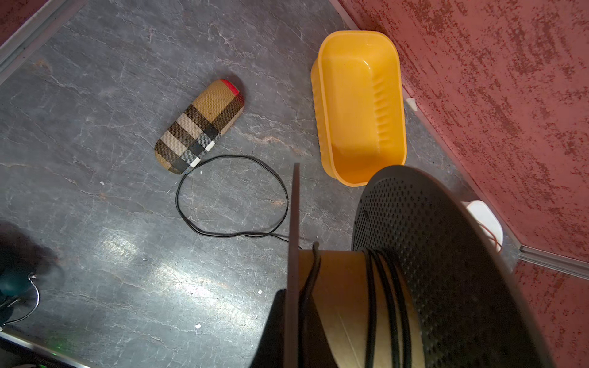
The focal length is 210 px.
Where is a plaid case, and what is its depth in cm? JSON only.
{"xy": [205, 120], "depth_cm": 31.5}
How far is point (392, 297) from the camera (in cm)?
10.5
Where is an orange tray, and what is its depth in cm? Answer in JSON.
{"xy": [356, 68], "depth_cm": 42.1}
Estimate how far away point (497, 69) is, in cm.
33.8
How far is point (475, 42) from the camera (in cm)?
33.0
